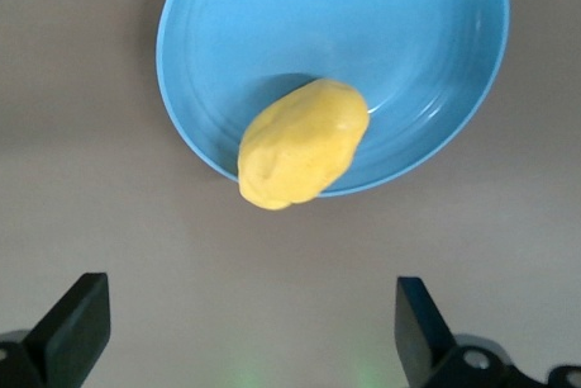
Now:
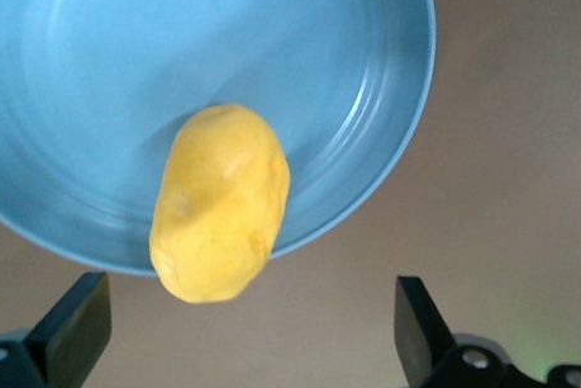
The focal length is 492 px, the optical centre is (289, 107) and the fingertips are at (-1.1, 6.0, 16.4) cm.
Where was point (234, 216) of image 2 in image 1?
[331, 156]
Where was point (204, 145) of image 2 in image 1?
[338, 103]
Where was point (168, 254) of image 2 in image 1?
[272, 159]
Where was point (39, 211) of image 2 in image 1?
[174, 86]
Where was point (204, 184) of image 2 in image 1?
[326, 126]
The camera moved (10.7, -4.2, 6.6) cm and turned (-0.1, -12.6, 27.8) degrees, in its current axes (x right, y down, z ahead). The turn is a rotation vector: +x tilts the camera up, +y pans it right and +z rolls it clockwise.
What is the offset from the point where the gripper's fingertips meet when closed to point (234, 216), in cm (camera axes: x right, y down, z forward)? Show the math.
Match in image 1: (331, 156)
Lens distortion: small
Without the rotation = (331, 156) rotated by (0.1, 12.6, -27.8) degrees = (459, 104)
Parallax in x = 459 - 234 = 225 px
Pixels from centre = 459 - 289 = 170 px
Depth = (focal length * move right - pixels from centre * move ahead) / parallax = (492 * 10.7 - 170 * 6.6) / 225 = (5264.4 - 1122) / 225 = 4142.4 / 225 = 18.4 cm
Right of the camera = (x - centre x) * depth / focal length = (234 - 289) * 18.4 / 492 = -2.1 cm
Down from the camera = (y - centre y) * depth / focal length = (216 - 107) * 18.4 / 492 = 4.1 cm
From the fingertips = (right, down, depth) - fingertips = (-2.1, 4.1, 18.4) - (-1.1, 6.0, 16.4) = (-1.0, -1.9, 2.0) cm
Would closing now pinch that exact spot? no
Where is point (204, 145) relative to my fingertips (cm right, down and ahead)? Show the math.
Match in image 1: (338, 103)
Lens distortion: small
Without the rotation = (338, 103) rotated by (0.1, 12.6, -27.8) degrees = (439, 52)
Parallax in x = 439 - 204 = 235 px
Pixels from centre = 439 - 289 = 150 px
Depth = (focal length * move right - pixels from centre * move ahead) / parallax = (492 * 10.7 - 150 * 6.6) / 235 = (5264.4 - 990) / 235 = 4274.4 / 235 = 18.2 cm
Right of the camera = (x - centre x) * depth / focal length = (204 - 289) * 18.2 / 492 = -3.1 cm
Down from the camera = (y - centre y) * depth / focal length = (145 - 107) * 18.2 / 492 = 1.4 cm
From the fingertips = (right, down, depth) - fingertips = (-3.1, 1.4, 18.2) - (-1.1, 6.0, 16.4) = (-2.0, -4.6, 1.8) cm
Would closing now pinch that exact spot? no
